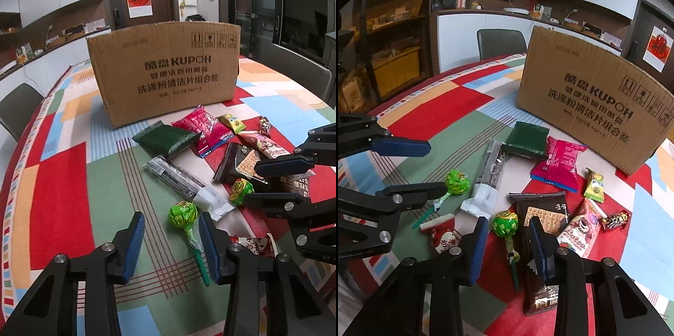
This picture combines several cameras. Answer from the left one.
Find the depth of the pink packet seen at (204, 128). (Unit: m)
0.201 metres
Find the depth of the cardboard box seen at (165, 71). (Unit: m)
0.205 metres
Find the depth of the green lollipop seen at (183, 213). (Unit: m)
0.137 metres
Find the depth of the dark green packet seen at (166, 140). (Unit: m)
0.198 metres
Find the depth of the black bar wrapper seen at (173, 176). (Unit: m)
0.171 metres
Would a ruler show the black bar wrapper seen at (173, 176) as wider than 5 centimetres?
No
